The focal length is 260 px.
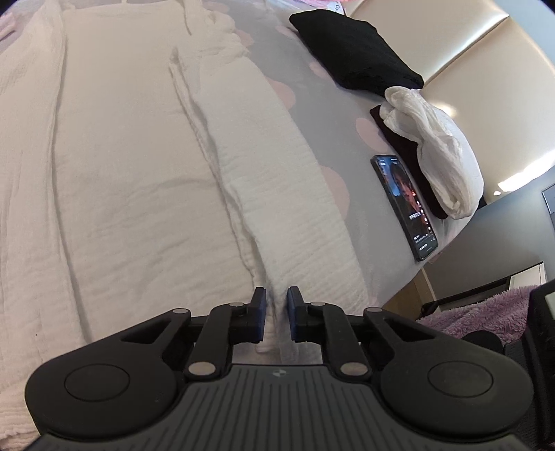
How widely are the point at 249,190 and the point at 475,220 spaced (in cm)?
101.5

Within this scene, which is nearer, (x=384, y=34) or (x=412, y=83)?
(x=412, y=83)

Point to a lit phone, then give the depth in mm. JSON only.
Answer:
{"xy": [404, 205], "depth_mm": 332}

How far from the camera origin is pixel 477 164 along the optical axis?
0.426 metres

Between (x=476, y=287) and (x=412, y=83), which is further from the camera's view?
(x=476, y=287)

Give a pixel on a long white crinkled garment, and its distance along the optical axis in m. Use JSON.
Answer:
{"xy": [132, 166], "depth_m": 0.167}

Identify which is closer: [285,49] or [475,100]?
[285,49]

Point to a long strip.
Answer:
[278,194]

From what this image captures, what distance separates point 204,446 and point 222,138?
220mm

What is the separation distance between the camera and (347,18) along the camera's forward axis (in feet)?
1.354

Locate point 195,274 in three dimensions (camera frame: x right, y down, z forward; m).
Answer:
(-0.056, 0.029, 0.165)

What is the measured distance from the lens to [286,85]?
0.318 m

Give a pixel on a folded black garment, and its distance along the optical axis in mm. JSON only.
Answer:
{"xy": [354, 52], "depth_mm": 370}

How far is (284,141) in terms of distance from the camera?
24.2 cm

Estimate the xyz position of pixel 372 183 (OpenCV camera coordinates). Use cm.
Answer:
(12.2, -6.4, 32.0)

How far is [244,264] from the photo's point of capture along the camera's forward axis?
7.33 inches

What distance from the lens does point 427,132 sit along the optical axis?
317 mm

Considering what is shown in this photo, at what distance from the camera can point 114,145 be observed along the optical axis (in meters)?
0.164

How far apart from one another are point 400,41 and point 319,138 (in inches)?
33.00

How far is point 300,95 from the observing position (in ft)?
1.061

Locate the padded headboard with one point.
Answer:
(485, 76)

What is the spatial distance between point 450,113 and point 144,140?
0.918 m
